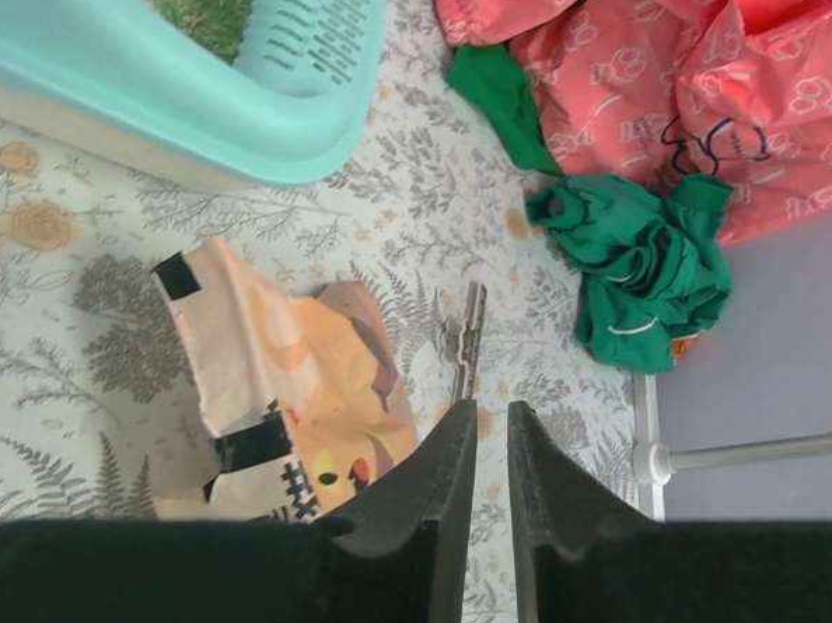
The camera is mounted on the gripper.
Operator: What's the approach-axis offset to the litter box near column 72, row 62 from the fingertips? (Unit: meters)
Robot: Approximately 0.185 m
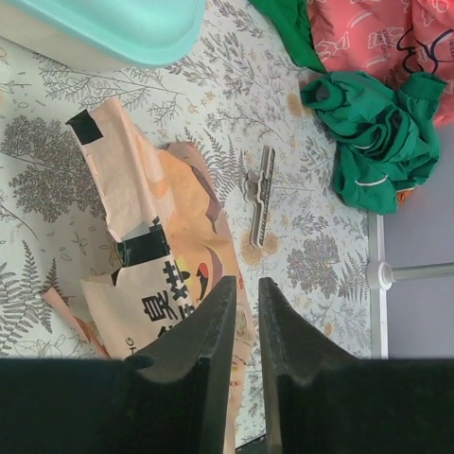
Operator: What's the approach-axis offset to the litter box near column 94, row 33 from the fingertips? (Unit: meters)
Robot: Approximately 0.214 m
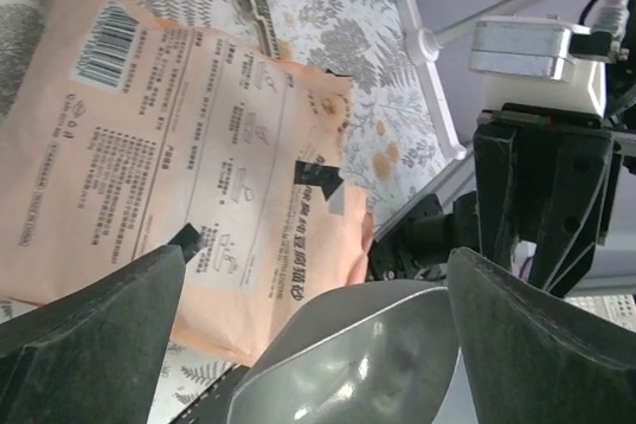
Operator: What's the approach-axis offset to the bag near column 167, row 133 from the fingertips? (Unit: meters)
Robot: Approximately 0.159 m
